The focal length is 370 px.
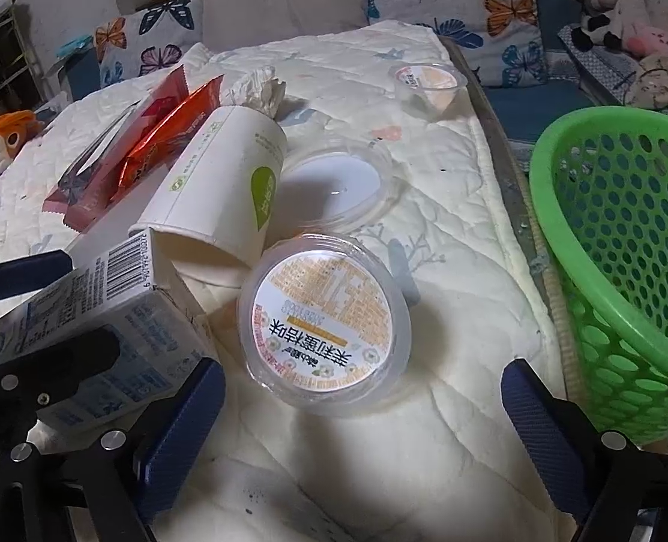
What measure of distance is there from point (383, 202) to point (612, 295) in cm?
14.4

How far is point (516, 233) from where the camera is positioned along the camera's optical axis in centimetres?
20.3

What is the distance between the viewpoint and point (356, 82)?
0.36 metres

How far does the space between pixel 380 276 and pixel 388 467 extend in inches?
3.05

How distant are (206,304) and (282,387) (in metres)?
0.08

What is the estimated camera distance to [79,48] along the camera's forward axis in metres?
1.18

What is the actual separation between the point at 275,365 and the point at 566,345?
0.446ft

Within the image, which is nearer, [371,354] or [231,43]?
[371,354]

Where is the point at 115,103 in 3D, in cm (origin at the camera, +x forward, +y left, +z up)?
(51.2, 38.5, 28.4)

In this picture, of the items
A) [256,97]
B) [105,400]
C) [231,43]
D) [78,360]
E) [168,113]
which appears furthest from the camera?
[231,43]

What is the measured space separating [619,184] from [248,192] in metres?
0.31

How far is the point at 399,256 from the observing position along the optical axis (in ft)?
0.65

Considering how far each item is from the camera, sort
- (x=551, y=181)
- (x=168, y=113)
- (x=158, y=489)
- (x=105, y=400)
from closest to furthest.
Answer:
(x=158, y=489), (x=105, y=400), (x=551, y=181), (x=168, y=113)

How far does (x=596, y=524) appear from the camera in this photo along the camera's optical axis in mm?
40

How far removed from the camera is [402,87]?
11.04 inches

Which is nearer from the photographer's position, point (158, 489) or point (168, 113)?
point (158, 489)

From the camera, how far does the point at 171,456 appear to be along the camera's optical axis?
75 millimetres

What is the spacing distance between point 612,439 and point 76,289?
0.617 ft

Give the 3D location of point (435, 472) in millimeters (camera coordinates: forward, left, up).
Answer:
(127, -39, -81)

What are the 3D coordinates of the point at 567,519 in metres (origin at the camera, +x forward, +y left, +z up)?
(0.101, -0.091, -0.102)

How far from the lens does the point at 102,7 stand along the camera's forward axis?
1116 mm

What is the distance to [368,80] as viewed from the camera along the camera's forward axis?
0.37 metres

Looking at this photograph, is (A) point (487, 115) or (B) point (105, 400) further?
(A) point (487, 115)
